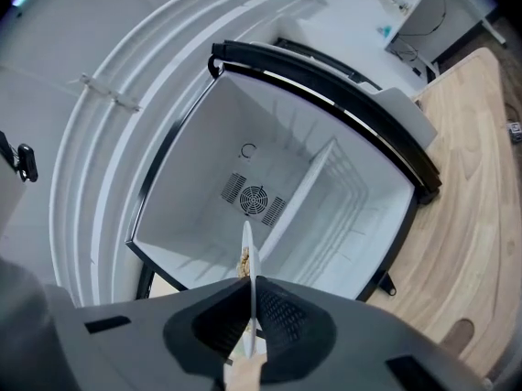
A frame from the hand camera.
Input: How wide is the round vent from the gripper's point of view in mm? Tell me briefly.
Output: Probably around 82 millimeters.
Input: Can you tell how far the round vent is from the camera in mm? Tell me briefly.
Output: Maybe 405 millimeters.
